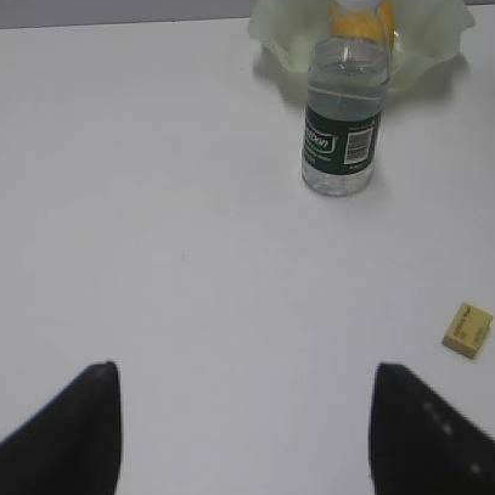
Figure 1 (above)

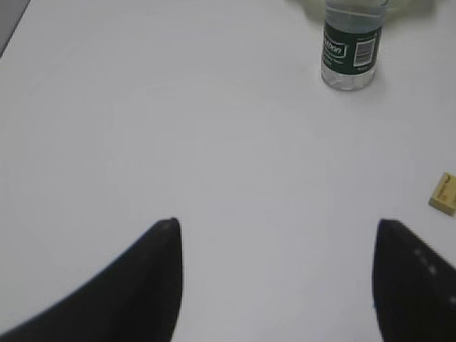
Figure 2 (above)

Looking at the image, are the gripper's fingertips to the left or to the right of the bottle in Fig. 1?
left
